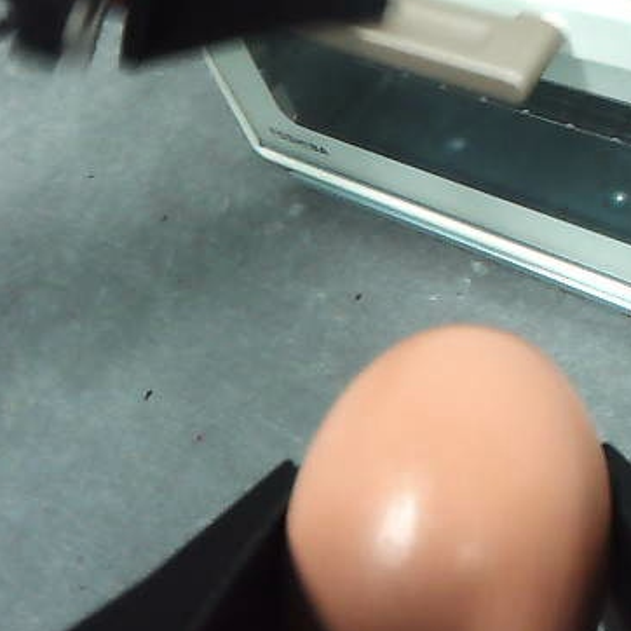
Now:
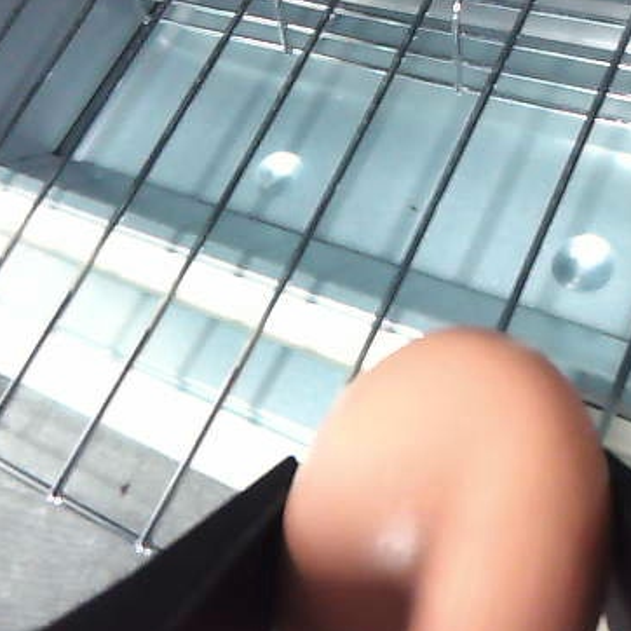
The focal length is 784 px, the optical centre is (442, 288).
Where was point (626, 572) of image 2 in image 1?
on the gripper
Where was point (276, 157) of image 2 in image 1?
[456, 141]
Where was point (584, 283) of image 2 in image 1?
[617, 211]
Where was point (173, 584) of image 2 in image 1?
on the gripper
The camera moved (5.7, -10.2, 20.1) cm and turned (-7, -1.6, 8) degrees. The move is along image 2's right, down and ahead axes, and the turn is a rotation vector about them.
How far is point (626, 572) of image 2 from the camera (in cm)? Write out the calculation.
Match in image 1: it moves with the camera, so can't triangulate
Depth by eye ≈ 9.7 cm
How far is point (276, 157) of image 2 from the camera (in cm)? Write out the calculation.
Match in image 1: (456, 141)
Lens distortion: small
With the camera's turn undone = (456, 141) rotated by (7, 1.6, -8) degrees = (451, 37)
Parallax in x = 451 − 276 = 175 px
Pixels from centre = 451 − 442 = 9 px
Depth = (focal length × move right − pixels from centre × move ahead) ÷ parallax = (784 × 5.7 − 9 × 20.1) ÷ 175 = (4468.8 − 180.9) ÷ 175 = 4287.9 ÷ 175 = 24.5 cm
